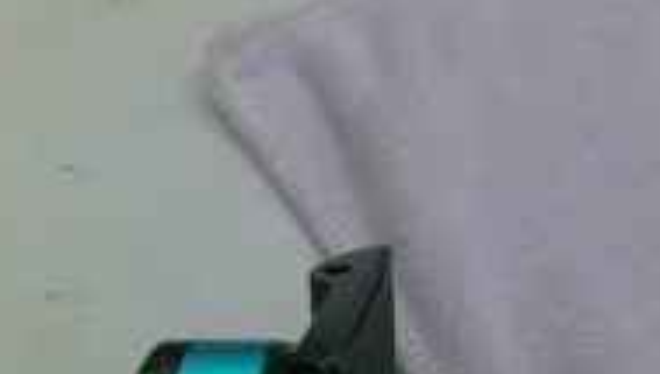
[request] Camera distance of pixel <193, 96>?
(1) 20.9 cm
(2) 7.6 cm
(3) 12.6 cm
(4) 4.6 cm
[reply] 1
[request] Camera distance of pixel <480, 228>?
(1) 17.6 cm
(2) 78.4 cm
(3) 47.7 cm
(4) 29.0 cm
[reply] 1
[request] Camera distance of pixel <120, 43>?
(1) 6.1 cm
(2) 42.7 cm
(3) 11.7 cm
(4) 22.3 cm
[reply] 4
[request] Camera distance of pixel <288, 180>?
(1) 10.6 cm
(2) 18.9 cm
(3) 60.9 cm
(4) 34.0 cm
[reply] 2
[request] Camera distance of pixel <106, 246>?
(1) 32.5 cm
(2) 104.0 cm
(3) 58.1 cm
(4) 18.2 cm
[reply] 4
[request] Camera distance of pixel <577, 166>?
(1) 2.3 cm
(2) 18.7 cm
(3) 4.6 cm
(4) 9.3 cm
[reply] 2
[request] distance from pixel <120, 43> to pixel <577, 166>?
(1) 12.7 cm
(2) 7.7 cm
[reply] 1
